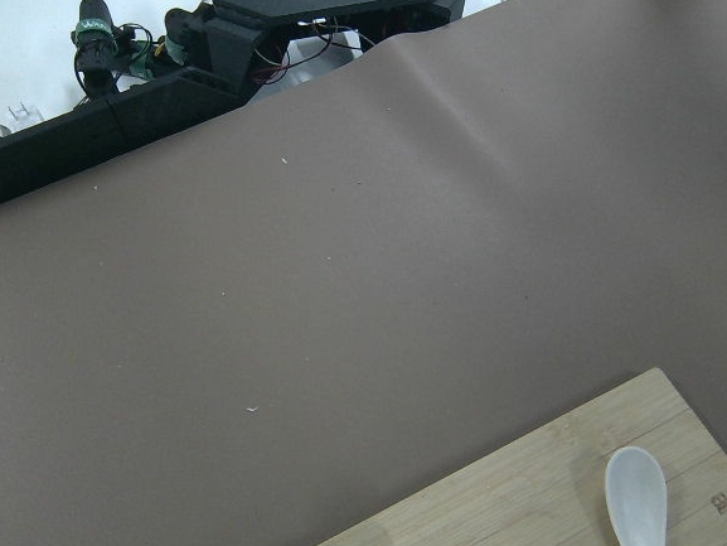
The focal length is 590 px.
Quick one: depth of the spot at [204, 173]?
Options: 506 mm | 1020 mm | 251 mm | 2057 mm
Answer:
506 mm
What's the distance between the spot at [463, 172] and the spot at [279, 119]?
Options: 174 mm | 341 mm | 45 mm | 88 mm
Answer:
174 mm
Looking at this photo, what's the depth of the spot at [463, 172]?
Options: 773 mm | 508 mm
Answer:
508 mm
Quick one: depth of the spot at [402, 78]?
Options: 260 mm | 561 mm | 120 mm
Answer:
561 mm
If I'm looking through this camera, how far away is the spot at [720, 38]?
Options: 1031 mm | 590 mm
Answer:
590 mm
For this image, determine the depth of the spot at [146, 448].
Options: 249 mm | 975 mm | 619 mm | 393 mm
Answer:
393 mm
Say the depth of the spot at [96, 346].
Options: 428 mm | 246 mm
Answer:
428 mm
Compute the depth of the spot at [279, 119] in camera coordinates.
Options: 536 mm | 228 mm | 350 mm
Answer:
536 mm
